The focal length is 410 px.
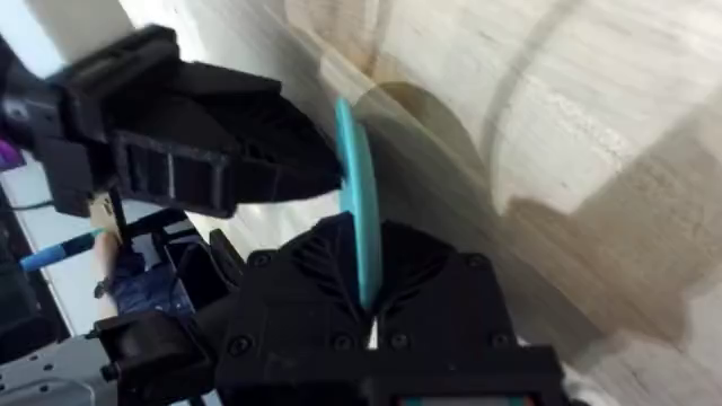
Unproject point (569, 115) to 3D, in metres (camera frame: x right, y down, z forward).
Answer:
(0.067, -0.027, 0.136)

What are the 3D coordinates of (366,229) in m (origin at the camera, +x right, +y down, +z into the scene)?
(0.000, 0.012, 0.148)

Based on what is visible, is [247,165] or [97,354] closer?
[247,165]

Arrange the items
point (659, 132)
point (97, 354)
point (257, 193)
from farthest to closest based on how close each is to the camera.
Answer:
point (97, 354) > point (257, 193) > point (659, 132)

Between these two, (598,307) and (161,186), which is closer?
(598,307)

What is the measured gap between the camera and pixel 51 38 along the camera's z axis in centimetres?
16.5

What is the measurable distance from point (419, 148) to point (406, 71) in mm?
35

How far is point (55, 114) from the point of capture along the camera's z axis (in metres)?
0.16

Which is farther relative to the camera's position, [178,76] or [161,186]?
[178,76]

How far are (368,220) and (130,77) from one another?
122 mm

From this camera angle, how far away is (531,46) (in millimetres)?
137

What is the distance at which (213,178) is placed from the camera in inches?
7.06

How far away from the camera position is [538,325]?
0.582ft

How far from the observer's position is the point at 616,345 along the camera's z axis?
0.15 metres

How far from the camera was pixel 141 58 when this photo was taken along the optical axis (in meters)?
0.19

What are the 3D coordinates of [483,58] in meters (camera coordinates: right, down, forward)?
(0.043, -0.051, 0.152)

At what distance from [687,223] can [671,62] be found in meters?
0.05

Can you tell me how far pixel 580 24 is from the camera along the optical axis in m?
0.12

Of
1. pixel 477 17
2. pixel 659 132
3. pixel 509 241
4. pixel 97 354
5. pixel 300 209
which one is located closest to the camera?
pixel 659 132

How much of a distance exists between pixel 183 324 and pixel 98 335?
68 millimetres

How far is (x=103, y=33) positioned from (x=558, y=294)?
0.23 metres

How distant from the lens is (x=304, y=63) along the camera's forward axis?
0.23m

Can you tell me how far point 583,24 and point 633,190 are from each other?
0.176ft
